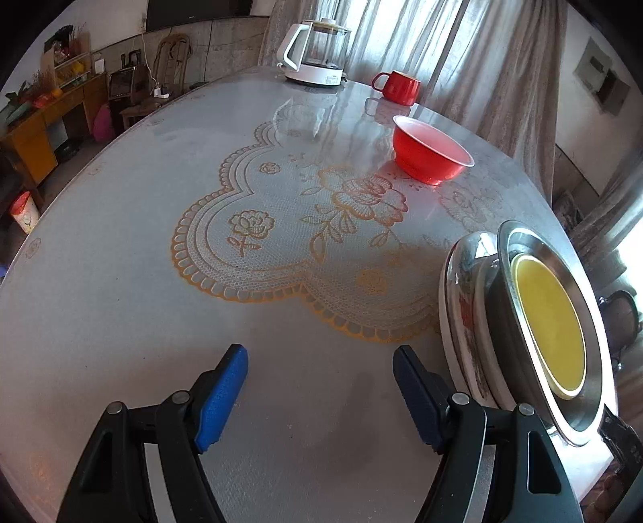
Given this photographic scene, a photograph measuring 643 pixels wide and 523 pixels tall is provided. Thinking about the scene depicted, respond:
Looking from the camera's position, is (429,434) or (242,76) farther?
(242,76)

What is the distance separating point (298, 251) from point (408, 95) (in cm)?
58.6

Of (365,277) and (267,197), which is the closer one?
(365,277)

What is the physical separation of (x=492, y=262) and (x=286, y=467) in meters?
0.177

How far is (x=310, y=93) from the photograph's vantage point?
38.2cm

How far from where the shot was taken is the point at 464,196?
278 mm

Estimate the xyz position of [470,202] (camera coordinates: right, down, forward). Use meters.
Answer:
(0.204, -0.104, 0.275)

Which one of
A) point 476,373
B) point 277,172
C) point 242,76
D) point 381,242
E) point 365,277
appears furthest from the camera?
point 242,76

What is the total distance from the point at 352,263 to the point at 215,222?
0.337 ft

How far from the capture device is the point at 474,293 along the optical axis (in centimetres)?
12.6

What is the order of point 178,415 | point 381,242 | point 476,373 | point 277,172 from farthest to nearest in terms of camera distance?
1. point 277,172
2. point 381,242
3. point 476,373
4. point 178,415

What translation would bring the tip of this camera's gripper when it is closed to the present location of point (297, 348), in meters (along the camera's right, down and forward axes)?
(-0.011, 0.002, 0.000)

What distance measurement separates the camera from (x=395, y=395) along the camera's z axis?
0.126 meters

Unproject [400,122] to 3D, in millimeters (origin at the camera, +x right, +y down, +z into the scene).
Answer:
(102, -199, 253)

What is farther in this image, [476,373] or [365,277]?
[365,277]

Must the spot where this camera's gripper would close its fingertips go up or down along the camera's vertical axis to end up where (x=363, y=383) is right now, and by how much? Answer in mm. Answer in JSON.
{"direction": "down", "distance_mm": 22}

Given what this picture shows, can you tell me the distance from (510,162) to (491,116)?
3.294 ft

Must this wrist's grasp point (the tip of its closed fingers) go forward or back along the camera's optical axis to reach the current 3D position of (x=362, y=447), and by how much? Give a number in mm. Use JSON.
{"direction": "back", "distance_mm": 23}

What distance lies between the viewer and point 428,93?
117.8cm

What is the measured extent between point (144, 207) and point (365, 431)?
0.731 ft

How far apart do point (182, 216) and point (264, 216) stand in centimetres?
6.4

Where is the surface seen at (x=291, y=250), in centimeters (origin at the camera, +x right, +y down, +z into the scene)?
(-1.9, -2.0, 16.5)

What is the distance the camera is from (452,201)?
25.9 cm

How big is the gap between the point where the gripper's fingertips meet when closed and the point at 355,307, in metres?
0.037

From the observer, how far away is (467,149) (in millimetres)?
427

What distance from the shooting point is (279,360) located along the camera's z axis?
0.410 ft

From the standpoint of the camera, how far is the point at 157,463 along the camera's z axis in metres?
0.077
